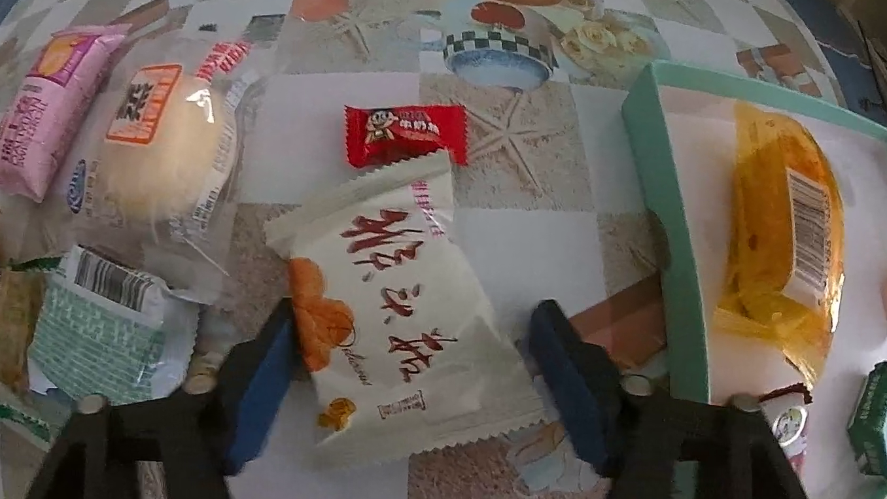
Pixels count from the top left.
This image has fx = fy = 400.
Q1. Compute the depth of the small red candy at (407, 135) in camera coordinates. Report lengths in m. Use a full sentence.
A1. The range from the camera to the small red candy at (407, 135) is 0.134 metres.

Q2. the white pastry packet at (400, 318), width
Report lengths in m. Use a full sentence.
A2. A grasp on the white pastry packet at (400, 318) requires a jaw opening of about 0.052 metres.

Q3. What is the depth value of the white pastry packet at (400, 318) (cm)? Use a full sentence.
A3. The white pastry packet at (400, 318) appears at a camera distance of 10.4 centimetres.

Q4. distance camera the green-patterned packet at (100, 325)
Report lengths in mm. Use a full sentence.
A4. In this image, the depth of the green-patterned packet at (100, 325) is roughly 93 millimetres.

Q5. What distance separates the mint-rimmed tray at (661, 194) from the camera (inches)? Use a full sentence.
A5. The mint-rimmed tray at (661, 194) lies at roughly 4.8 inches from the camera.

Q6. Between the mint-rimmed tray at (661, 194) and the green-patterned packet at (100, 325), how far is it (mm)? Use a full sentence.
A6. The direct distance between the green-patterned packet at (100, 325) and the mint-rimmed tray at (661, 194) works out to 191 millimetres.

